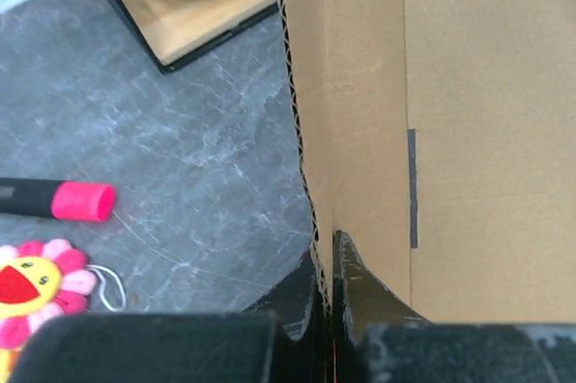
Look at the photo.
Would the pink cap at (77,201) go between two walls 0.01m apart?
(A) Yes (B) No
(B) No
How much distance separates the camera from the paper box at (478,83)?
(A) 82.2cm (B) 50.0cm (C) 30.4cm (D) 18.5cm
(D) 18.5cm
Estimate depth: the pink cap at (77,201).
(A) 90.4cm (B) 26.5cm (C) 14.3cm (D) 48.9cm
(B) 26.5cm
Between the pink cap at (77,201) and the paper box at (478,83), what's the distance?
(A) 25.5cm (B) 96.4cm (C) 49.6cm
(A) 25.5cm
